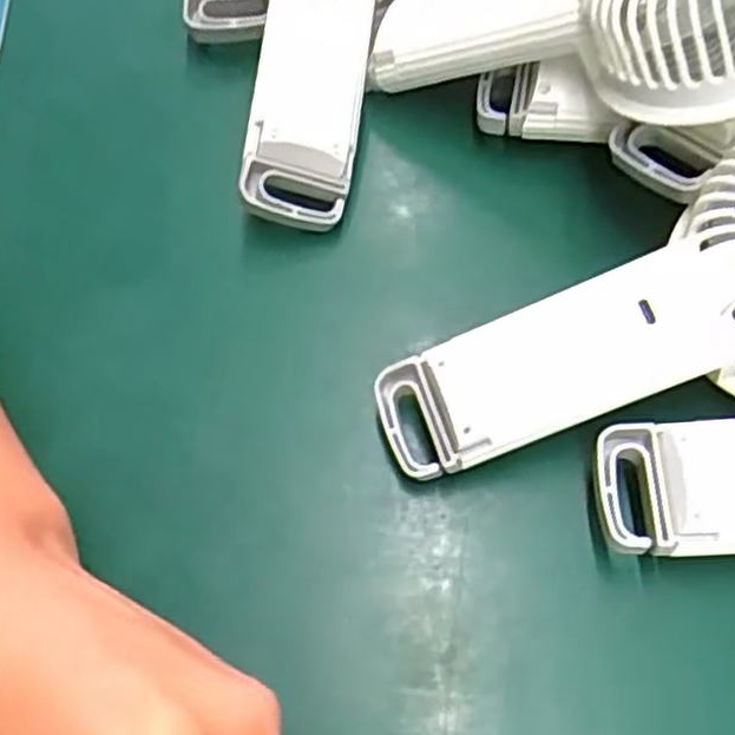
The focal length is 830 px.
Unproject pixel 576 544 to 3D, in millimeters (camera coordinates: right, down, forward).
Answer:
(65, 56, 258)

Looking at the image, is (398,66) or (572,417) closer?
(572,417)

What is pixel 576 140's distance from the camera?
0.325 metres

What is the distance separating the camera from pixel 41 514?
0.701 feet

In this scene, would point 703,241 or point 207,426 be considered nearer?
point 703,241

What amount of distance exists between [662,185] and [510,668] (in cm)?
16.4

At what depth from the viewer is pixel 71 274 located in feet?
1.044

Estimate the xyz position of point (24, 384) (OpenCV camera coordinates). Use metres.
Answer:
(-0.119, 0.006, 0.289)

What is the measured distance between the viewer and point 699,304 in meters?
0.243

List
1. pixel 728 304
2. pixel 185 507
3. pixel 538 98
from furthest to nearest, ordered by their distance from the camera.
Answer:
1. pixel 538 98
2. pixel 185 507
3. pixel 728 304

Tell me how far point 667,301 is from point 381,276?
107 millimetres

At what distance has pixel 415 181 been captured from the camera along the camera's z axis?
1.103 feet

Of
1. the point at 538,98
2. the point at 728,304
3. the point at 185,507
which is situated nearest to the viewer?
the point at 728,304

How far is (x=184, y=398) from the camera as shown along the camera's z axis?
0.957 ft

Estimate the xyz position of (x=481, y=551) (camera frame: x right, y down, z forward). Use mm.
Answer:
(36, 58, 258)

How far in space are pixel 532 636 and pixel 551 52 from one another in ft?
0.652

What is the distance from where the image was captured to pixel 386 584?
10.10 inches

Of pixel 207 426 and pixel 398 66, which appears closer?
pixel 207 426

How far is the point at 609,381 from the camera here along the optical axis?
0.252 metres

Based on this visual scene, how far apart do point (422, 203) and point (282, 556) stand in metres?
0.146

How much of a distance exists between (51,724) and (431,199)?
9.40 inches

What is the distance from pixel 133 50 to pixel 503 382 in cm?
25.2

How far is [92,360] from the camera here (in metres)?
0.295
